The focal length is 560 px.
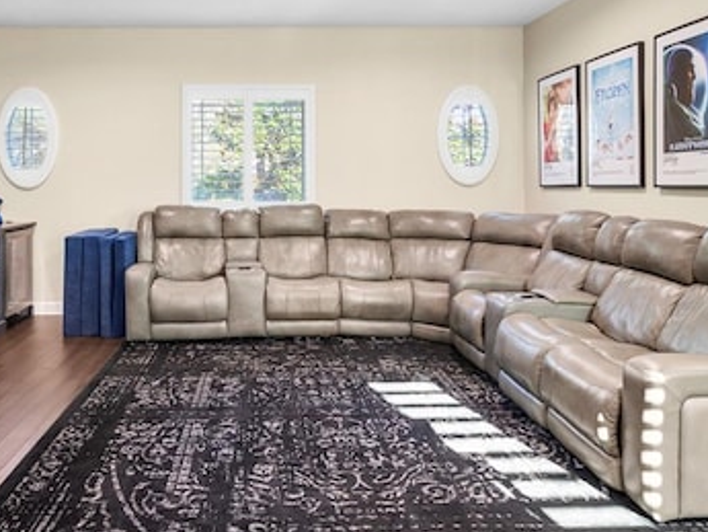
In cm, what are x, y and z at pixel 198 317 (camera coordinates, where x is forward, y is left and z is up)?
(440, 125, -40)

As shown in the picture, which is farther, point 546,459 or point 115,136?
point 115,136

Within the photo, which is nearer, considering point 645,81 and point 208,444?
point 208,444

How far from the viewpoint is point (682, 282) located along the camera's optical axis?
3.31 meters

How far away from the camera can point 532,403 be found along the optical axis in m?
3.25

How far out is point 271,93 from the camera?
5214 millimetres

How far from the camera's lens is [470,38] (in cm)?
554

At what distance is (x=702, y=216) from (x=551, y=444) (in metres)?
1.70

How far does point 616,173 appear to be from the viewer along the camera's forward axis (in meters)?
4.45

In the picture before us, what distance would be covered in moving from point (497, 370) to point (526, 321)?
0.41 m

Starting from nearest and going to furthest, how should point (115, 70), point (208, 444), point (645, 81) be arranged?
point (208, 444) < point (645, 81) < point (115, 70)

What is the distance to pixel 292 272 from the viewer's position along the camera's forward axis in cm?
504

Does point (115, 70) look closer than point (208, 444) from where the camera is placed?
No

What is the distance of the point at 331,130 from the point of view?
5.40 metres

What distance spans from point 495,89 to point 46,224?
4508 mm

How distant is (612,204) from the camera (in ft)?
15.0

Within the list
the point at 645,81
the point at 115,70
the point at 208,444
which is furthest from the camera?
the point at 115,70

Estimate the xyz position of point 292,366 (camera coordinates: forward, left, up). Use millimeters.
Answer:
(3987, 455, -679)

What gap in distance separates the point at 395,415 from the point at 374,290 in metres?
1.61

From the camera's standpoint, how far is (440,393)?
12.1 feet

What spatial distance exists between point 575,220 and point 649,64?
1.11 meters

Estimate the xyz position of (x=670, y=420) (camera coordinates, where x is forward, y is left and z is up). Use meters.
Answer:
(2.43, -1.10, -0.54)

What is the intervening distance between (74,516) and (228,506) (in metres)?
0.59
